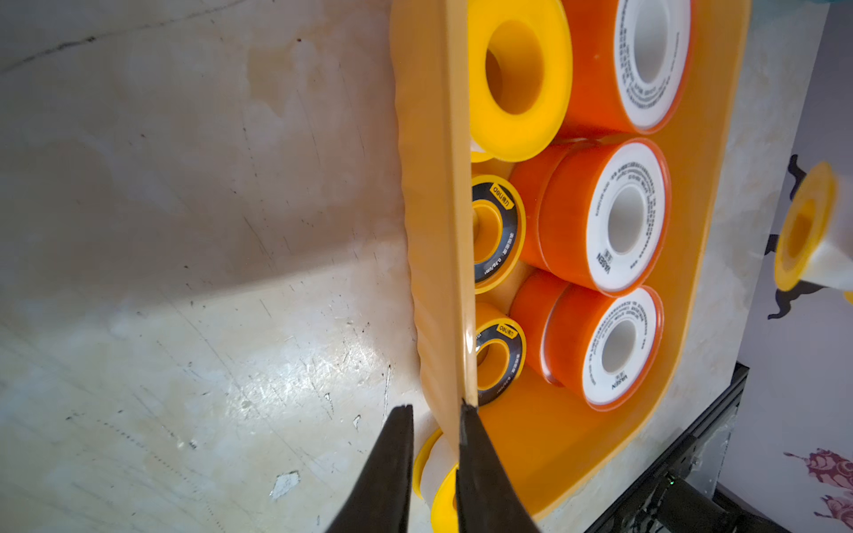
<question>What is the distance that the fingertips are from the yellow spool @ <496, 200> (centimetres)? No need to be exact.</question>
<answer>9 centimetres.</answer>
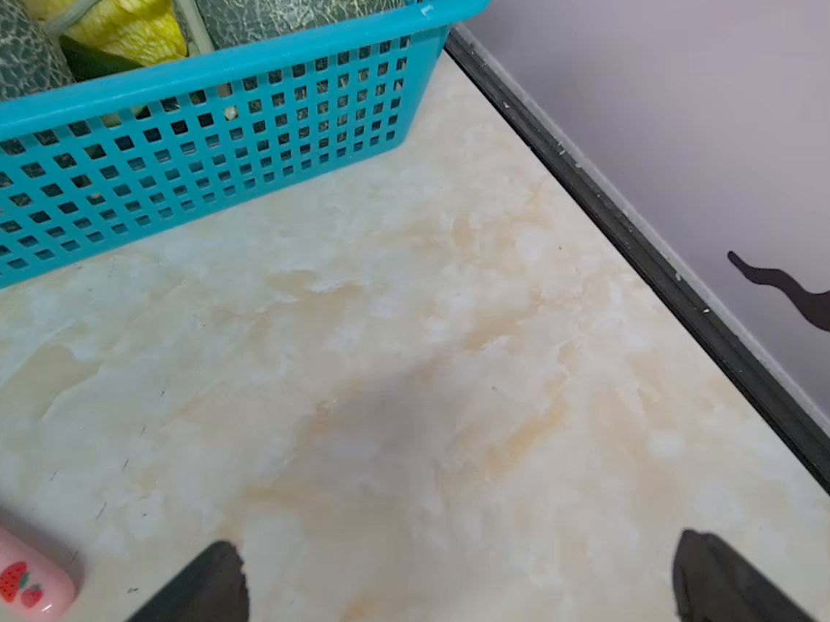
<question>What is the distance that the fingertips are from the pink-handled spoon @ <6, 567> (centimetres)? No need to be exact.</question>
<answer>19 centimetres.</answer>
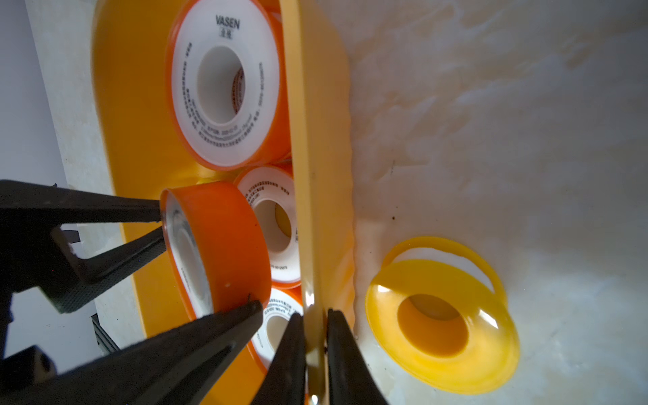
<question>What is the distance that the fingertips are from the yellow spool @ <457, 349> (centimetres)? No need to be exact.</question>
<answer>6 centimetres.</answer>
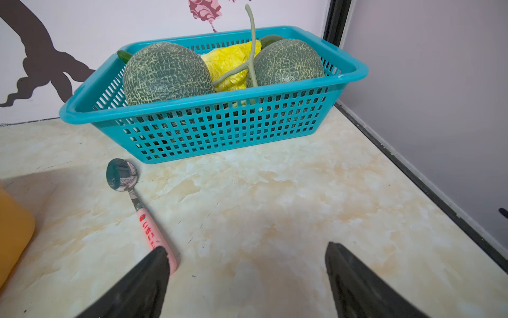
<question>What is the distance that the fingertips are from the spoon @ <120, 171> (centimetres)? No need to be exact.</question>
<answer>23 centimetres.</answer>
